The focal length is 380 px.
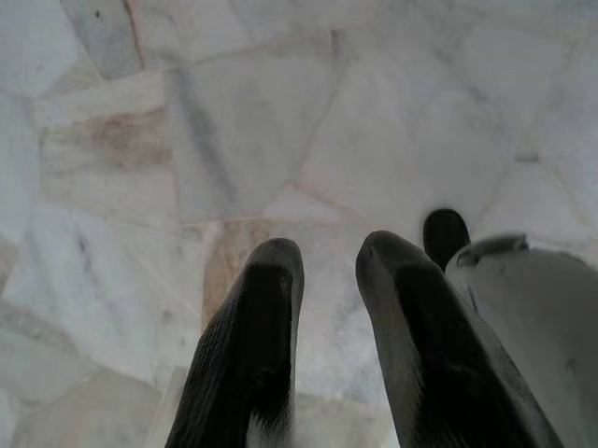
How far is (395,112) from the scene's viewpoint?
0.66 m

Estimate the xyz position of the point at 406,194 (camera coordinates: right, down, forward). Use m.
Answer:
(0.183, -0.050, 0.653)

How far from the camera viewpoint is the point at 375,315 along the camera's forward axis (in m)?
0.09

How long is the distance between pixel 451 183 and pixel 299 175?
0.872 ft

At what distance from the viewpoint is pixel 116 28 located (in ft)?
2.70

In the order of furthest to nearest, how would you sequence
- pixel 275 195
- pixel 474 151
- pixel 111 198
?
pixel 111 198 → pixel 275 195 → pixel 474 151

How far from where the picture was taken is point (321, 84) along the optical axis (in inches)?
27.10

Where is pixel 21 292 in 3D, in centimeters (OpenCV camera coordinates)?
(-67.7, 16.7, 91.7)

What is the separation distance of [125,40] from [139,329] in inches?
24.67

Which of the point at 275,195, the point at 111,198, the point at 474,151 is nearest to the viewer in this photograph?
the point at 474,151

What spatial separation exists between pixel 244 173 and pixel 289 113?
14.2 cm

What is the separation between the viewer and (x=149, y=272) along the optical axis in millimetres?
806

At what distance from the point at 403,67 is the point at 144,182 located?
562mm

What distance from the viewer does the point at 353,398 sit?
2.278 ft

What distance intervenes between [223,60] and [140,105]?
0.695ft

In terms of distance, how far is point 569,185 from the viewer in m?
0.60

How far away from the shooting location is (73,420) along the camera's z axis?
0.89m

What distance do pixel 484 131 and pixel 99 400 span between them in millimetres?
975

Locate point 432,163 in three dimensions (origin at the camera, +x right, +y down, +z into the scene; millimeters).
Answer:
(223, -102, 642)

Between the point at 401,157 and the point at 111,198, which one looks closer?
the point at 401,157

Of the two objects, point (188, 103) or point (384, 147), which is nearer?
point (384, 147)

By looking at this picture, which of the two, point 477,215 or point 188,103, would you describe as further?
point 188,103

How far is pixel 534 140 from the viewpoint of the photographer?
60.5 cm
